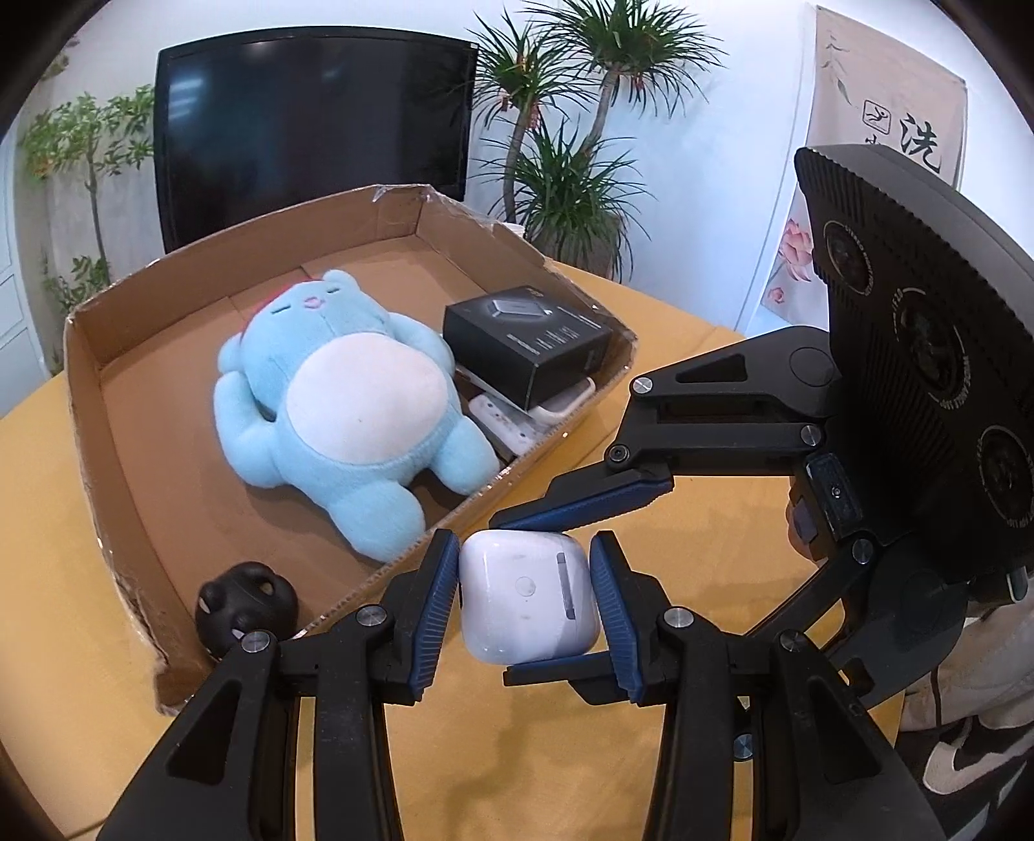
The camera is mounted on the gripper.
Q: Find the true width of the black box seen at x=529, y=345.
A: around 4.8 inches
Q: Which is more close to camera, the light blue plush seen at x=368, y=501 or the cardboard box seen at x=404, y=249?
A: the light blue plush
